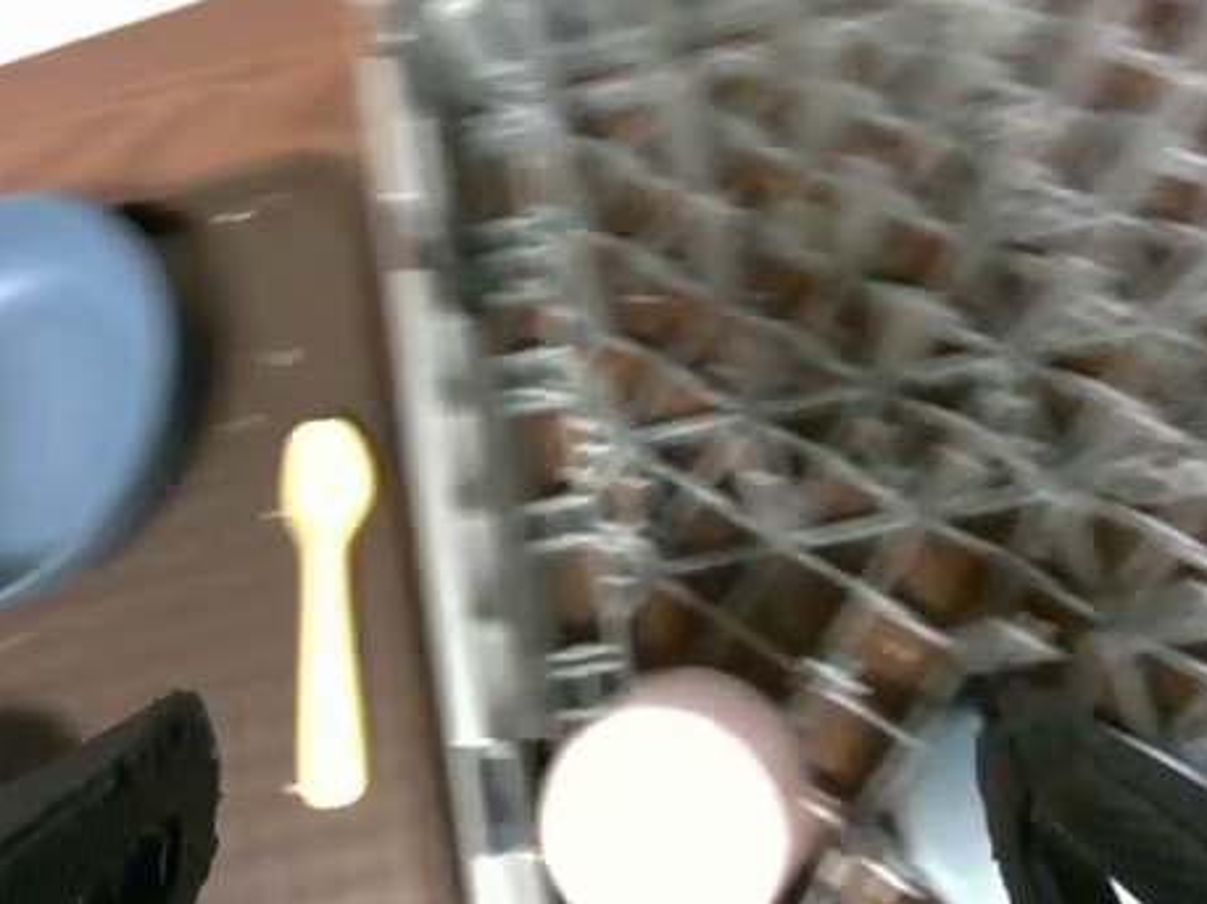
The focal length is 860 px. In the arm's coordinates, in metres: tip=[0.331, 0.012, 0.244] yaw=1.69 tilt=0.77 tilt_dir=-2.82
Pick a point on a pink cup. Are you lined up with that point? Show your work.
Pink cup: pixel (665, 797)
Where the gripper would land if it went straight down: (673, 746)
Offset right in the image: about -0.002 m
Offset up in the image: about -0.012 m
Image right, in the arm's axes = (cos(yaw), sin(yaw)) = (cos(1.69), sin(1.69)) = (-0.119, 0.993)
Image up, in the arm's axes = (-sin(yaw), cos(yaw)) = (-0.993, -0.119)
Move = offset right * image right + offset up * image up = -0.002 * (-0.119, 0.993) + (-0.012) * (-0.993, -0.119) = (0.012, -0.001) m
Target = tip + move = (0.331, 0.012) + (0.012, -0.001) = (0.343, 0.011) m
Length of the move = sqrt(0.012^2 + (-0.001)^2) = 0.012 m
Lined up (within 0.02 m)? 0.012 < 0.02, so yes
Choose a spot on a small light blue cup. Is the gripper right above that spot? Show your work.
Small light blue cup: pixel (944, 810)
Where the gripper would land if it went straight down: (673, 746)
Offset right in the image: about 0.082 m
Offset up in the image: about -0.022 m
Image right, in the arm's axes = (cos(yaw), sin(yaw)) = (cos(1.69), sin(1.69)) = (-0.119, 0.993)
Image up, in the arm's axes = (-sin(yaw), cos(yaw)) = (-0.993, -0.119)
Move = offset right * image right + offset up * image up = 0.082 * (-0.119, 0.993) + (-0.022) * (-0.993, -0.119) = (0.012, 0.084) m
Target = tip + move = (0.331, 0.012) + (0.012, 0.084) = (0.343, 0.096) m
Length of the move = sqrt(0.012^2 + 0.084^2) = 0.085 m
Lined up (within 0.02 m)? 0.085 >= 0.02, so no
